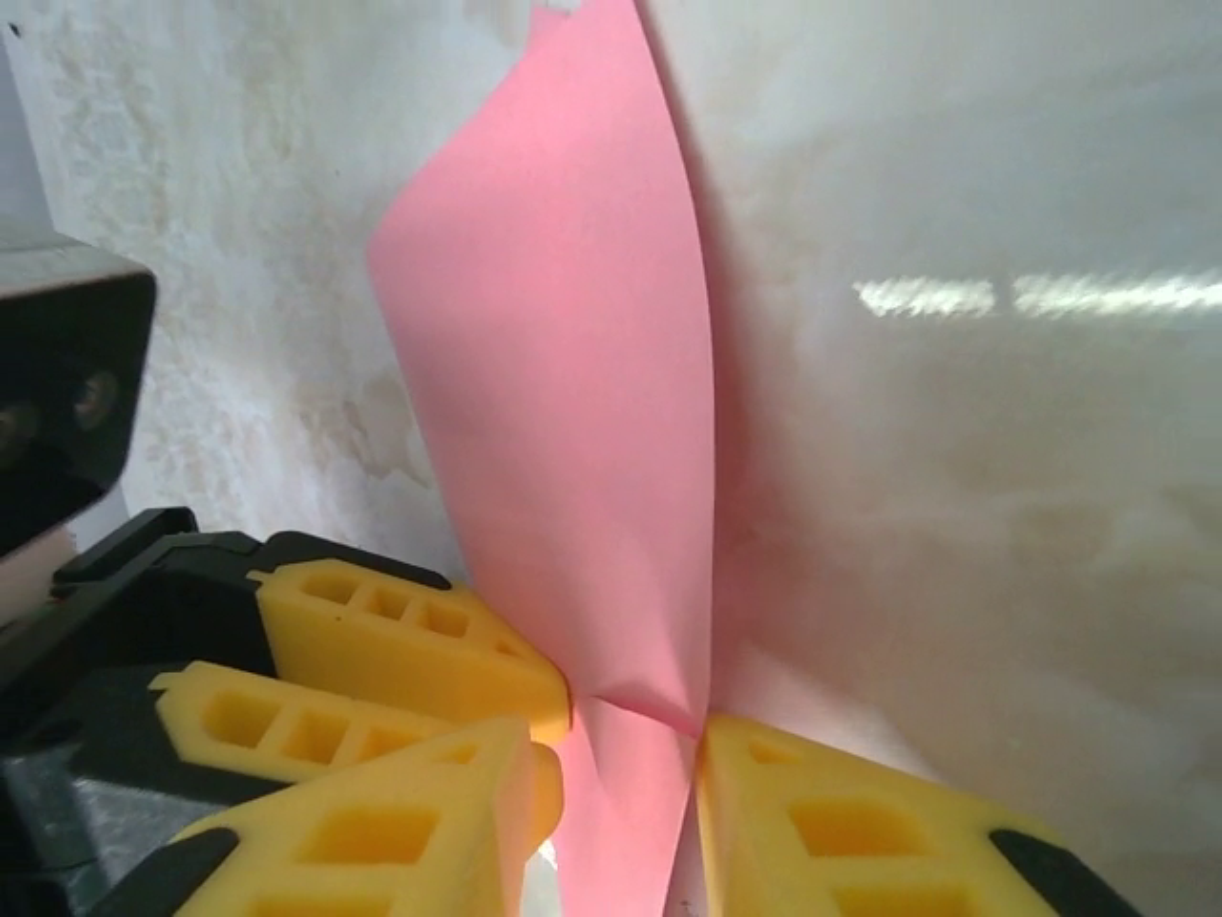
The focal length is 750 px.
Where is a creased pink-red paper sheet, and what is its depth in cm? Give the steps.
Pixel: (537, 256)
Endpoints: (495, 92), (679, 828)
Size in the image = √((679 − 495)² + (828 − 92)²) = 759 px
True size ≈ 12.5 cm
Depth = focal length × true size / size in the image = 750 × 12.5 / 759 = 12.4 cm
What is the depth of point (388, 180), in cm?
15.4
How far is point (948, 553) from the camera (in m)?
0.082
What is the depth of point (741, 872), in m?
0.066
